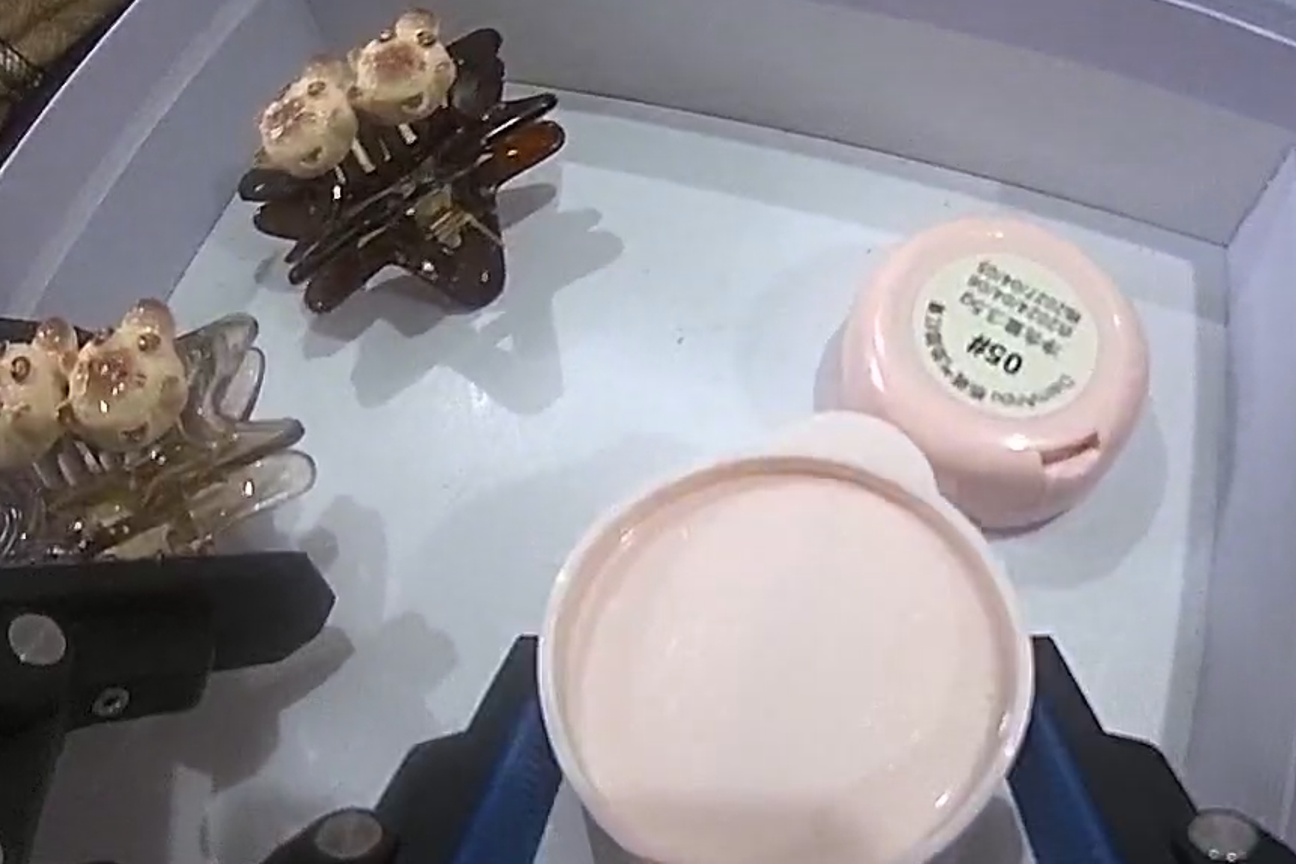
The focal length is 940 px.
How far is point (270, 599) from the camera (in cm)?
11.8
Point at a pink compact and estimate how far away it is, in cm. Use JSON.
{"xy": [985, 339], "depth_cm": 14.2}
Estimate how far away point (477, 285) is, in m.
0.16
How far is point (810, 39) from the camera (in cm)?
16.7
